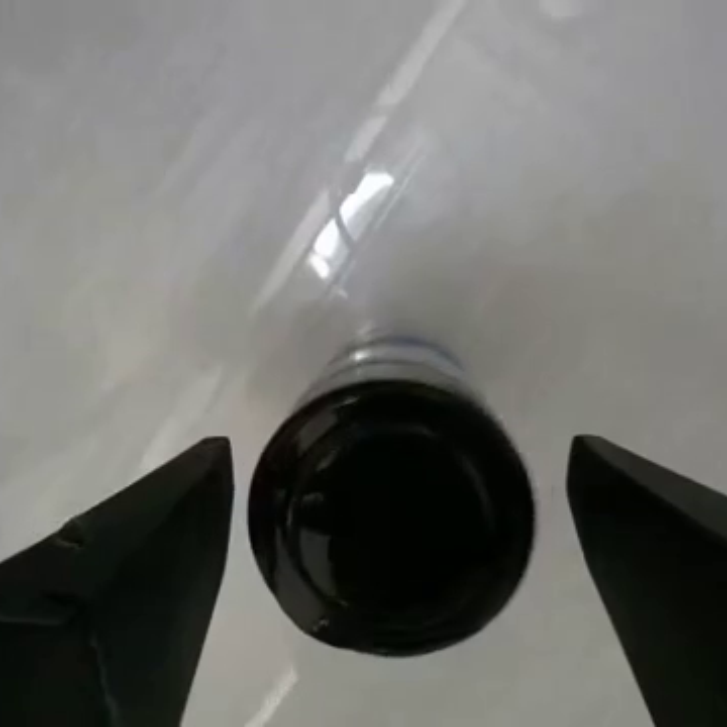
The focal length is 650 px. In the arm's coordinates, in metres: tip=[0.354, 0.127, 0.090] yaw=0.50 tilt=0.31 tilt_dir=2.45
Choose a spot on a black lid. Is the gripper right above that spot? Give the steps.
Black lid: pixel (388, 515)
Going straight down, the gripper lands at: (419, 473)
Error right in the picture: about -0.004 m
Error up in the picture: about -0.003 m
Picture right, in the arm's axes = (cos(yaw), sin(yaw)) = (cos(0.50), sin(0.50)) = (0.878, 0.479)
Picture up, in the arm's axes = (-sin(yaw), cos(yaw)) = (-0.479, 0.878)
Move = error right * picture right + error up * picture up = -0.004 * (0.878, 0.479) + (-0.003) * (-0.479, 0.878) = (-0.002, -0.005) m
New position = tip + move = (0.354, 0.127) + (-0.002, -0.005) = (0.352, 0.122) m
Distance to move = sqrt((-0.002)^2 + (-0.005)^2) = 0.005 m
Lined up (within 0.02 m)? 0.005 < 0.02, so yes
